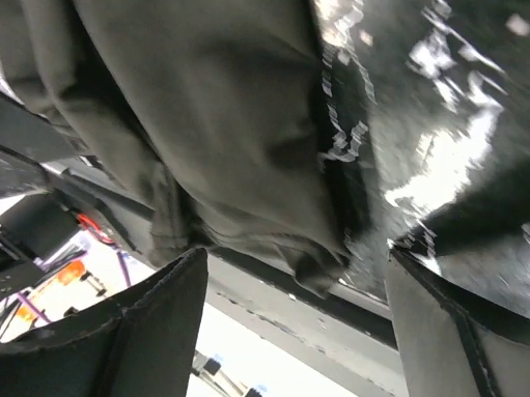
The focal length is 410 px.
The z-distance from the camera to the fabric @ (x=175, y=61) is 11.5 centimeters.
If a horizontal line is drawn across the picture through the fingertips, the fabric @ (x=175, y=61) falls above it.
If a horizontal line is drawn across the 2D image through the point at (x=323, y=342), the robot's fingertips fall above it.
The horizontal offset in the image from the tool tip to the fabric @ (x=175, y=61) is 3.3 centimeters left.
